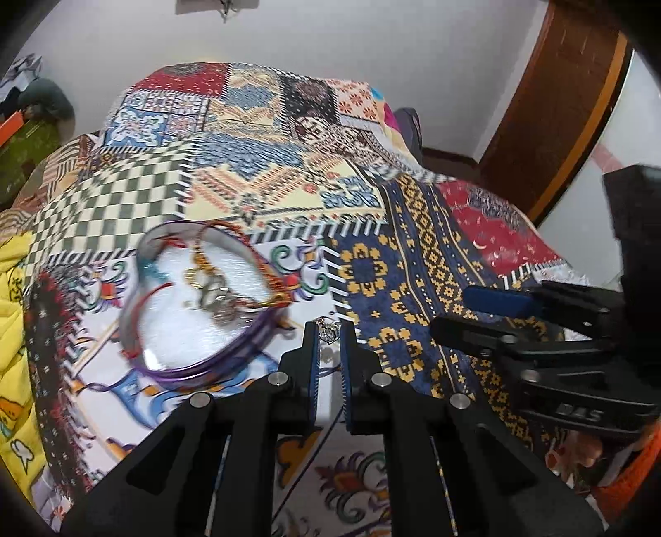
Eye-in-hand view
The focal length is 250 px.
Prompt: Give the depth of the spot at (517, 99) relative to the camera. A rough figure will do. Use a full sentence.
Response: Relative to the camera, the spot at (517, 99) sits at a depth of 123cm.

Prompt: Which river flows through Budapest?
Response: The Danube flows through Budapest.

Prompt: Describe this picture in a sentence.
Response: A black two-fingered gripper holds a small shiny piece of jewellery above a bed with a patchwork cover, where a clear container of bracelets and other jewellery sits.

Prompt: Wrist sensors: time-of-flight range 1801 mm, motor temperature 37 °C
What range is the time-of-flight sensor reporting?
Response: 1801 mm

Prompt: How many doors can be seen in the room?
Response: There is one door.

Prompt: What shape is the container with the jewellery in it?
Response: Rounded, roughly oval

